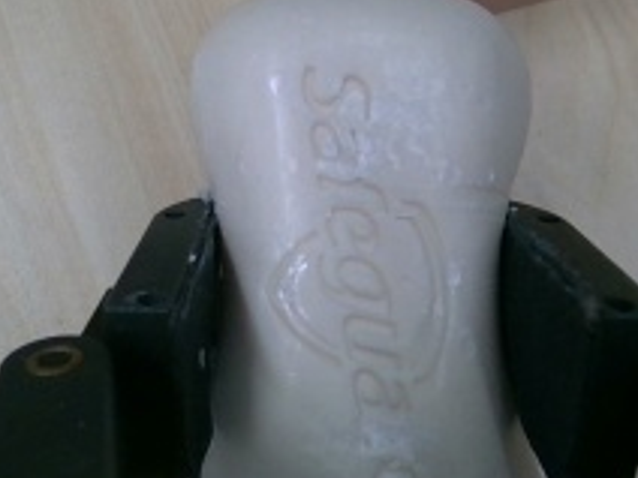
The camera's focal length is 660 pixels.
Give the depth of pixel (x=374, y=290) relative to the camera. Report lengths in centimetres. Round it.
8 cm

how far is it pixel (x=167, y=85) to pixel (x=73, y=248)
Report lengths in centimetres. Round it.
5 cm

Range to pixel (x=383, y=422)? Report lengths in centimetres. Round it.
8 cm

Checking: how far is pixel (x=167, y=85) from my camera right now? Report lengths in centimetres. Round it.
17 cm

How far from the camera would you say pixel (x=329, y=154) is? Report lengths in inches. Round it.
3 in

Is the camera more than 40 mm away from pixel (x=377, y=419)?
Yep

